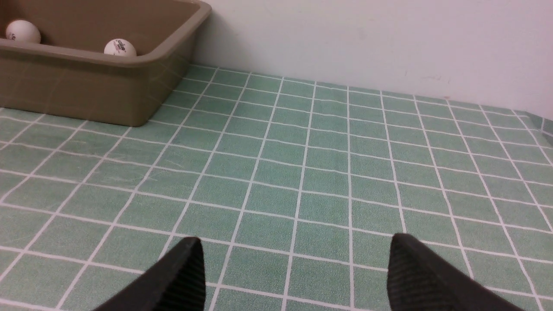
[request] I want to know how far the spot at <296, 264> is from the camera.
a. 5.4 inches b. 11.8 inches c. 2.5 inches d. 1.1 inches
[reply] b
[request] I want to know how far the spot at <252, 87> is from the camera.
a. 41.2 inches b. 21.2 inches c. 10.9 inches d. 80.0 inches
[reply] b
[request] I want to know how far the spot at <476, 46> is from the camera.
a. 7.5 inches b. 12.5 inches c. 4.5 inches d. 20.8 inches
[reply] d
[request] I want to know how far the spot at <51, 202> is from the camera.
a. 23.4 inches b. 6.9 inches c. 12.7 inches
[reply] c
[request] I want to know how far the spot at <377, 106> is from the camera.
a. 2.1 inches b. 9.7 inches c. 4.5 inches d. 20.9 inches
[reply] d
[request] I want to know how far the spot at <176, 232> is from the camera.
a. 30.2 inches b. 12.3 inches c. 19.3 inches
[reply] b
